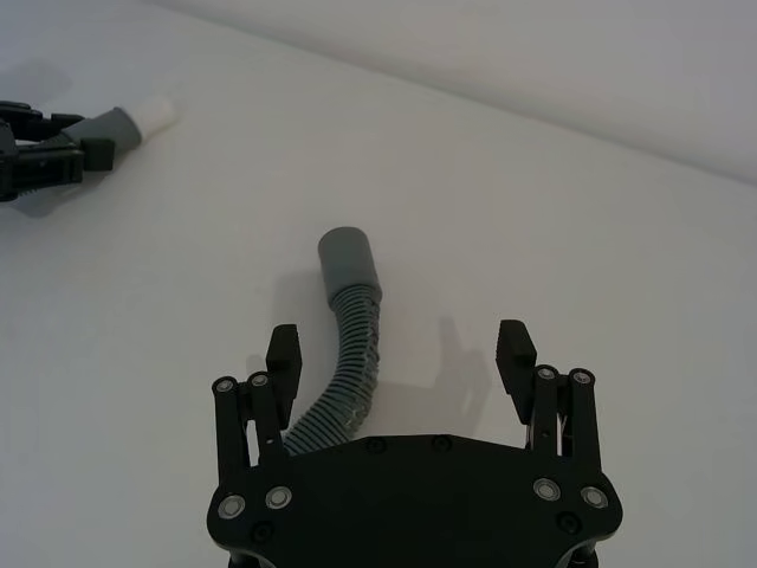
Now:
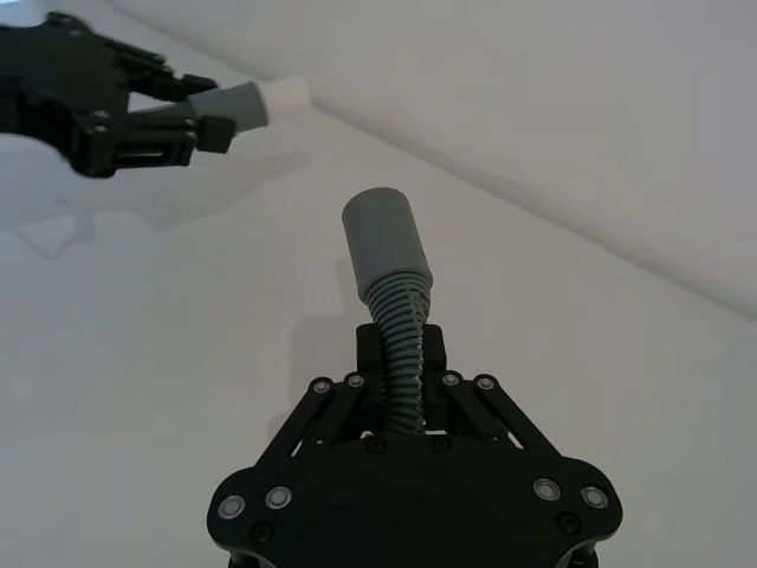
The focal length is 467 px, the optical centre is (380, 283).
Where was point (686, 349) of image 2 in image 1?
[595, 196]
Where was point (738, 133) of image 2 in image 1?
out of view
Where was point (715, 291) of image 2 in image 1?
[620, 142]
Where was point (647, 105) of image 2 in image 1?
out of view
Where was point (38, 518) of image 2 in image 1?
[3, 445]
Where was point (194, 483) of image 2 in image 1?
[149, 388]
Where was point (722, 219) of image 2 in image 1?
[617, 68]
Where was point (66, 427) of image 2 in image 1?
[11, 364]
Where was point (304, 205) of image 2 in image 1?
[213, 120]
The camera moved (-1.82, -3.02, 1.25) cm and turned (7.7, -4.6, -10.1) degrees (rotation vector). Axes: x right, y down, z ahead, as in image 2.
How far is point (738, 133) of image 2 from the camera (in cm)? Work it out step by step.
Match in image 1: out of view, so can't triangulate
Estimated depth ≈ 27.3 cm
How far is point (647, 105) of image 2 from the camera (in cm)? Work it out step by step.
Match in image 1: out of view, so can't triangulate
Estimated depth ≈ 29.0 cm
